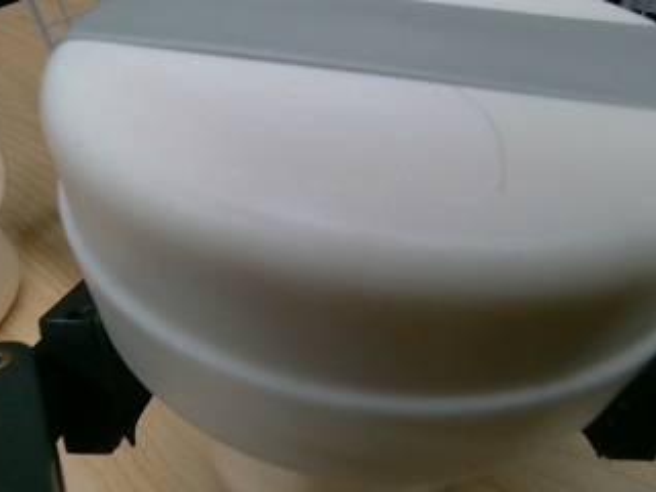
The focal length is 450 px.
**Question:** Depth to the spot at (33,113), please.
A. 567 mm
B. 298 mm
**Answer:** B

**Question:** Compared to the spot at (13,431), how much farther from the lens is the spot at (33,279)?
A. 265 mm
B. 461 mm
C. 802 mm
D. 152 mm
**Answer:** D

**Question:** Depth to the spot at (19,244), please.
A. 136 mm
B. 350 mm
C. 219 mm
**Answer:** C

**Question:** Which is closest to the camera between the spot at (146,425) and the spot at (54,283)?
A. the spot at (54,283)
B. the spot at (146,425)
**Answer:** B

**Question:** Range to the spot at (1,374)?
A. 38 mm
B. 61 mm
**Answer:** B

